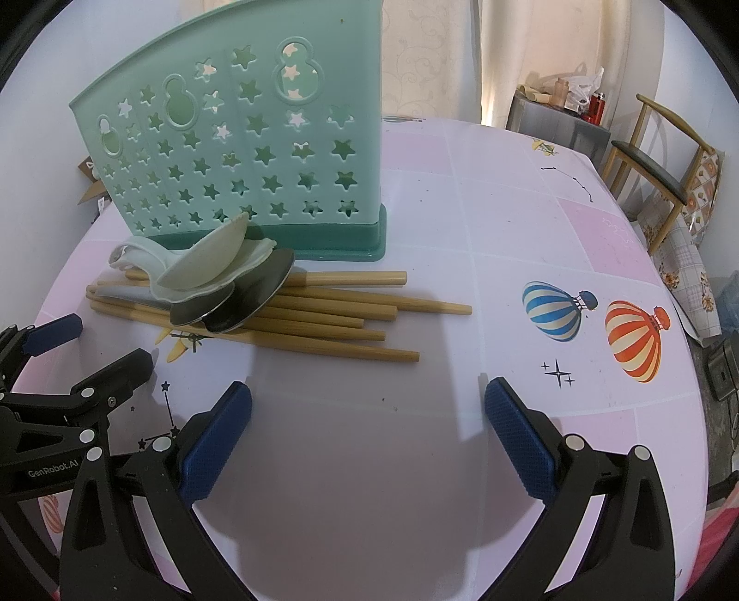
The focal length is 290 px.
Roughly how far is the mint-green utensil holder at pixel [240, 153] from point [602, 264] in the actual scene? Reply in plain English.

It's about 255 mm.

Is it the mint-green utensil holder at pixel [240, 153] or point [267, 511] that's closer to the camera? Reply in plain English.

Point [267, 511] is closer to the camera.

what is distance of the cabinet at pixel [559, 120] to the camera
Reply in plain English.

The depth is 872 mm.

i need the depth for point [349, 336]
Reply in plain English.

The camera is 128 mm from point [349, 336].

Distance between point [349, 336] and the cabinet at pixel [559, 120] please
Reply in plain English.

About 1443 mm, straight-line.

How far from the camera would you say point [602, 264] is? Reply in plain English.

It's roughly 164 mm from the lens.

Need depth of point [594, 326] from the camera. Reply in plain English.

133 mm or so.

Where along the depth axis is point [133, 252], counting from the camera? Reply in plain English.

The depth is 141 mm.

